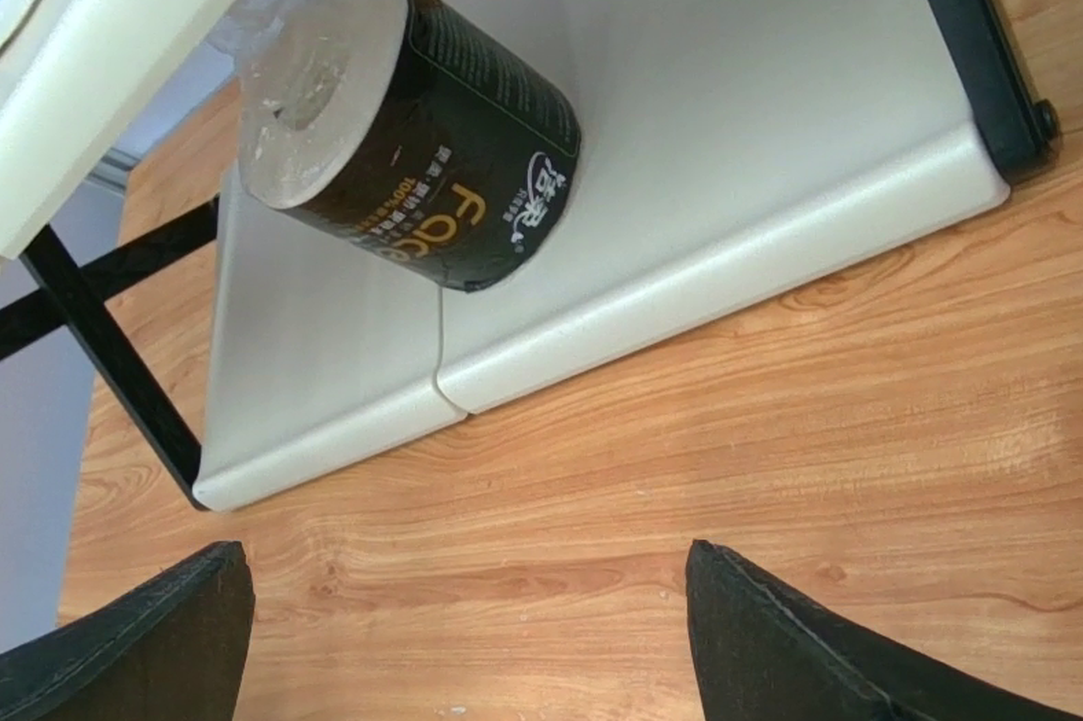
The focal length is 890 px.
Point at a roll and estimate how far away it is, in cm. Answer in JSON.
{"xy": [407, 131], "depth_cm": 31.6}
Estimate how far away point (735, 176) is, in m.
0.305
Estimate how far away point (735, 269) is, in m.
0.302
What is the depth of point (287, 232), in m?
0.546
